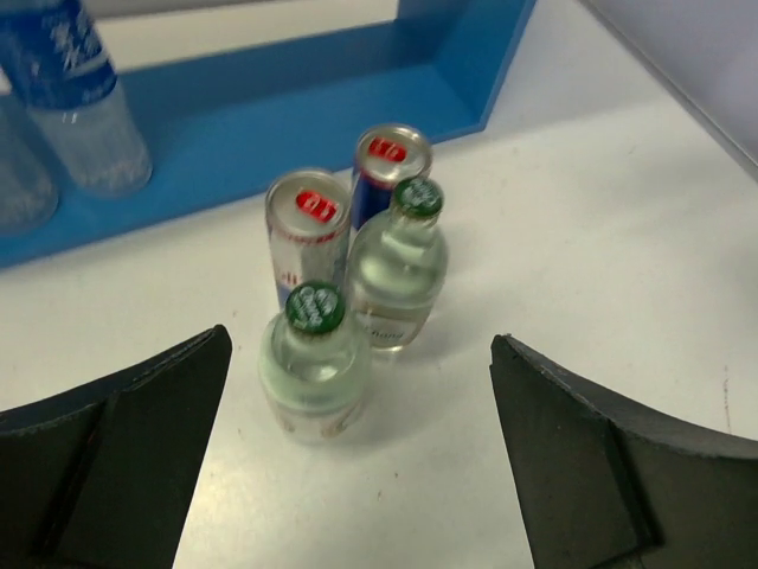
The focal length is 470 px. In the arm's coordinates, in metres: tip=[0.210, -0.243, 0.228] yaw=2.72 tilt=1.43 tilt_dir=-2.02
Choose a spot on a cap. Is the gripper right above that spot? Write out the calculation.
Cap: pixel (314, 308)
Where the gripper would land: (322, 465)
Gap right in the picture ≈ -0.015 m
Gap up in the picture ≈ 0.036 m
Picture right, in the arm's axes = (cos(yaw), sin(yaw)) = (cos(2.72), sin(2.72)) = (-0.912, 0.409)
Picture up, in the arm's axes = (-sin(yaw), cos(yaw)) = (-0.409, -0.912)
Move = gap right * picture right + gap up * picture up = -0.015 * (-0.912, 0.409) + 0.036 * (-0.409, -0.912) = (-0.001, -0.039) m
Target = tip + move = (0.210, -0.243) + (-0.001, -0.039) = (0.209, -0.282) m
Length of the move = sqrt((-0.001)^2 + (-0.039)^2) = 0.039 m
Lined up (within 0.02 m)? 0.039 >= 0.02, so no
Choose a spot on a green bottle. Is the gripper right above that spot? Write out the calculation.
Green bottle: pixel (314, 364)
Where the gripper would land: (322, 465)
Gap right in the picture ≈ -0.012 m
Gap up in the picture ≈ 0.023 m
Picture right, in the arm's axes = (cos(yaw), sin(yaw)) = (cos(2.72), sin(2.72)) = (-0.912, 0.409)
Picture up, in the arm's axes = (-sin(yaw), cos(yaw)) = (-0.409, -0.912)
Move = gap right * picture right + gap up * picture up = -0.012 * (-0.912, 0.409) + 0.023 * (-0.409, -0.912) = (0.002, -0.026) m
Target = tip + move = (0.210, -0.243) + (0.002, -0.026) = (0.212, -0.269) m
Length of the move = sqrt(0.002^2 + (-0.026)^2) = 0.026 m
Lined up (within 0.02 m)? 0.026 >= 0.02, so no
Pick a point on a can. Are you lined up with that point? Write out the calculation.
Can: pixel (306, 202)
Where the gripper would land: (322, 465)
Gap right in the picture ≈ -0.026 m
Gap up in the picture ≈ 0.124 m
Picture right, in the arm's axes = (cos(yaw), sin(yaw)) = (cos(2.72), sin(2.72)) = (-0.912, 0.409)
Picture up, in the arm's axes = (-sin(yaw), cos(yaw)) = (-0.409, -0.912)
Move = gap right * picture right + gap up * picture up = -0.026 * (-0.912, 0.409) + 0.124 * (-0.409, -0.912) = (-0.027, -0.124) m
Target = tip + move = (0.210, -0.243) + (-0.027, -0.124) = (0.183, -0.367) m
Length of the move = sqrt((-0.027)^2 + (-0.124)^2) = 0.127 m
Lined up (within 0.02 m)? 0.127 >= 0.02, so no
